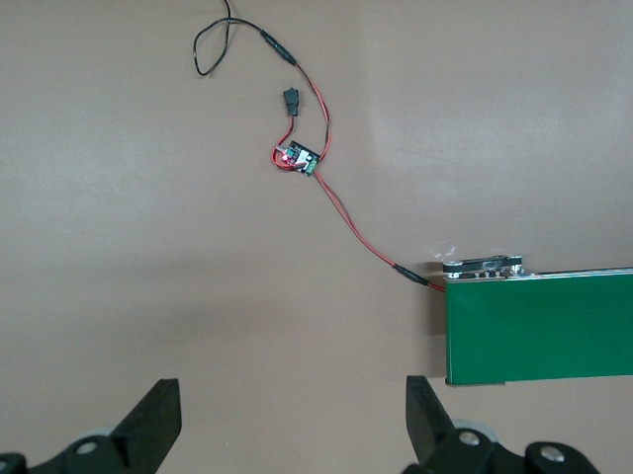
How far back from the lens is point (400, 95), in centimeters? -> 56.6 cm
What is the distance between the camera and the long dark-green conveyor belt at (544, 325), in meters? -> 0.532 m
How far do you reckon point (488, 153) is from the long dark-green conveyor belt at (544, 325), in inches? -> 10.3 in
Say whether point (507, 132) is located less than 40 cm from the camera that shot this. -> no
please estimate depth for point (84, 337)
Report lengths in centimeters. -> 61.3 cm
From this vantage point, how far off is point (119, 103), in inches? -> 22.4 in
